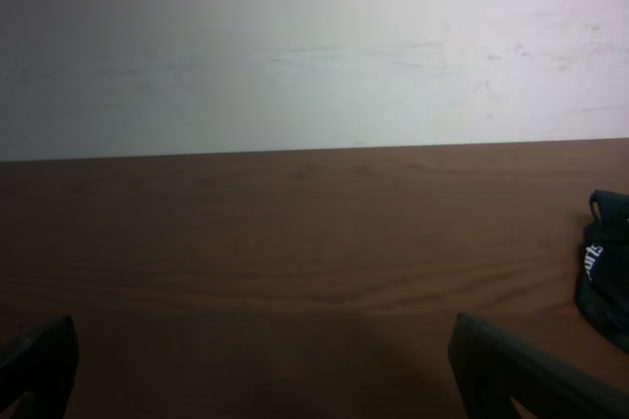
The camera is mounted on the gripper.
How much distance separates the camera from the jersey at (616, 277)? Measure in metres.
0.288
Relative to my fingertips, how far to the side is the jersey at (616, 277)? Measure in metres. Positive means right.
0.272
